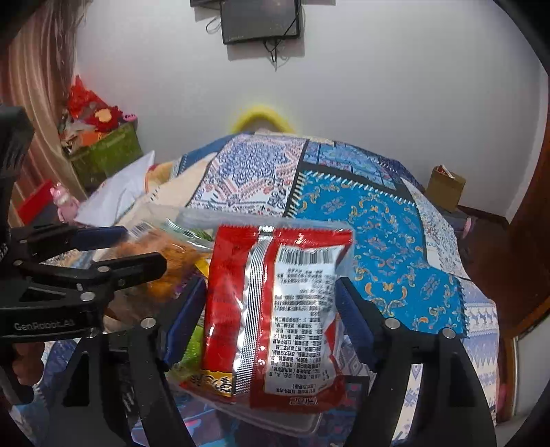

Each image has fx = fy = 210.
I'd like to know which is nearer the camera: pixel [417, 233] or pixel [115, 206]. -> pixel [417, 233]
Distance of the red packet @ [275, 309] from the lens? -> around 8.6 centimetres
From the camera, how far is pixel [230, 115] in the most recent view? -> around 113.4 centimetres
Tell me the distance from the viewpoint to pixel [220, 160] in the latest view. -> around 39.1 centimetres
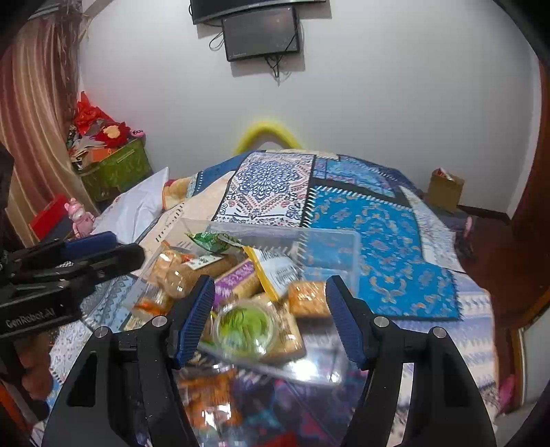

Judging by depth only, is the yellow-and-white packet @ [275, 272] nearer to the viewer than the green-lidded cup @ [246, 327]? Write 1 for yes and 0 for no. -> 0
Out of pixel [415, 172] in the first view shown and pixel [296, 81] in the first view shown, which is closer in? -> pixel [296, 81] in the first view shown
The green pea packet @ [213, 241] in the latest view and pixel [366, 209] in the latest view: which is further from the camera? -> pixel [366, 209] in the latest view
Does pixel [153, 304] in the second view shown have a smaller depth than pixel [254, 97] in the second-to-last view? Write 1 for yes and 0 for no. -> 1
